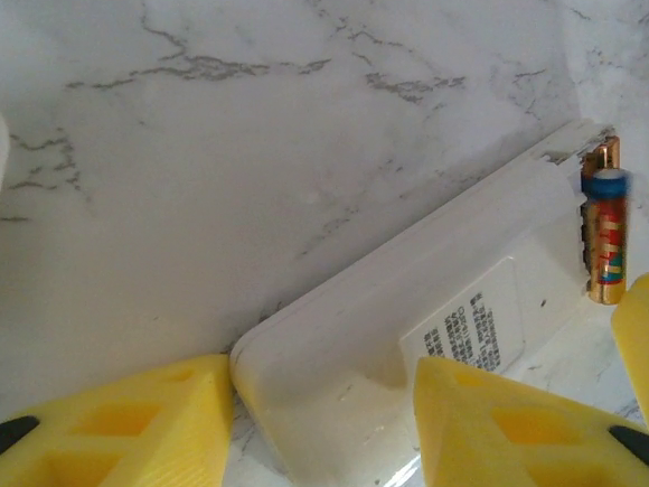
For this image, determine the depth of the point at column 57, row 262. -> About 0.071 m from the camera.
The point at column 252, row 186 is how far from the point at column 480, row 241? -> Roughly 0.053 m.
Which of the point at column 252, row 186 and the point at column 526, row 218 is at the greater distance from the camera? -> Farther: the point at column 526, row 218
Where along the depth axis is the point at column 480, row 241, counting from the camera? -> The point at column 480, row 241 sits about 0.100 m away.
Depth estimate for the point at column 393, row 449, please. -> The point at column 393, row 449 sits about 0.096 m away.
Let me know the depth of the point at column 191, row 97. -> Roughly 0.077 m.
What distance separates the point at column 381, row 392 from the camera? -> That's 0.090 m.
